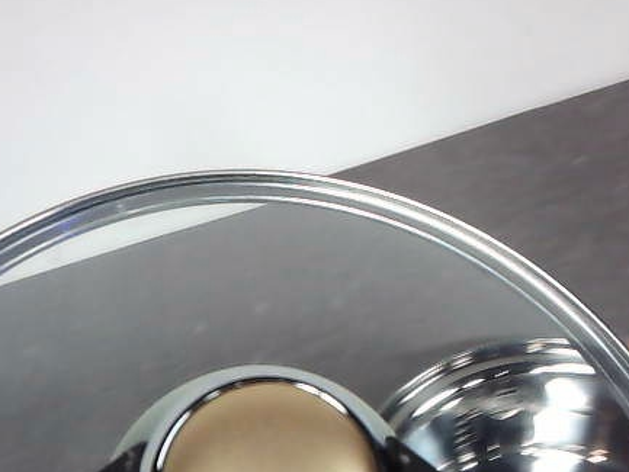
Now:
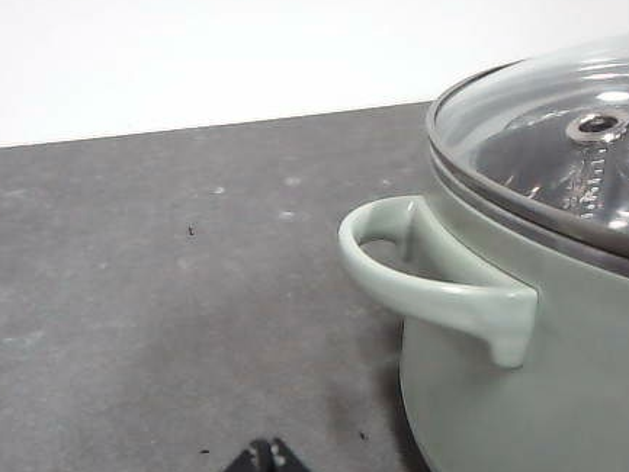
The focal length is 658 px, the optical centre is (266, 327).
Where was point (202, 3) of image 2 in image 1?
[167, 144]
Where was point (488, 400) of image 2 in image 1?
out of view
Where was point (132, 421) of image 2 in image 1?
out of view
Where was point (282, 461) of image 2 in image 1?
on the gripper
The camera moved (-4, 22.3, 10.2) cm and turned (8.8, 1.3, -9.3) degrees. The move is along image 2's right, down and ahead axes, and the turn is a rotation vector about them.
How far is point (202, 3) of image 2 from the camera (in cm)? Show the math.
Match in image 1: (167, 144)
Lens distortion: small
Without the rotation = (167, 144) rotated by (-8.8, -1.3, 9.3) degrees = (177, 234)
Disparity in y = 234 − 3 = 231 px
Pixels from centre = 234 − 327 = -93 px
Depth = (focal length × move down − pixels from centre × move ahead) / disparity = (658 × 22.3 − (-93) × 10.2) / 231 = (14673.4 − (-948.6)) / 231 = 15622 / 231 = 67.6 cm
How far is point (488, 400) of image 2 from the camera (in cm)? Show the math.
Match in image 1: out of view, so can't triangulate
Depth ≈ 20.3 cm
